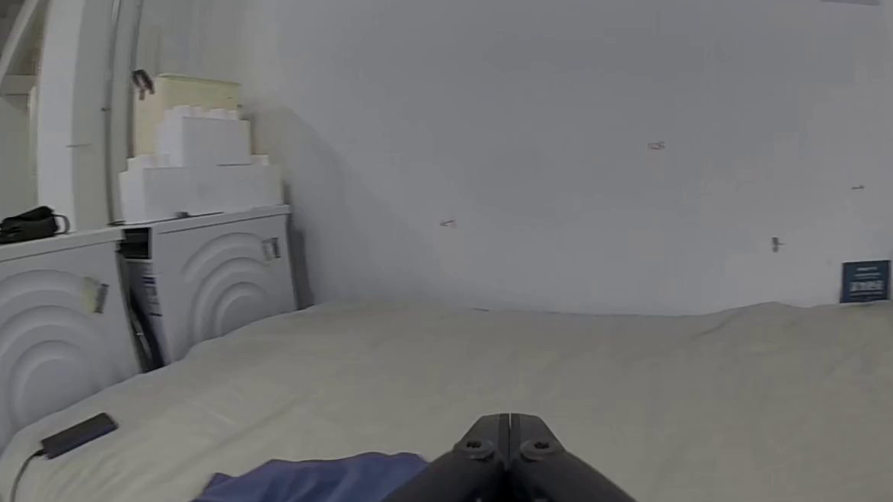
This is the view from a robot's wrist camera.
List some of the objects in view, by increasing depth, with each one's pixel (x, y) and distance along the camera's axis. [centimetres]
- white foam block: [148, 193], 90.2 cm
- dark blue box: [862, 281], 98.4 cm
- white washing machine: [195, 279], 101.4 cm
- white foam block: [184, 136], 102.5 cm
- white foam block: [255, 183], 132.1 cm

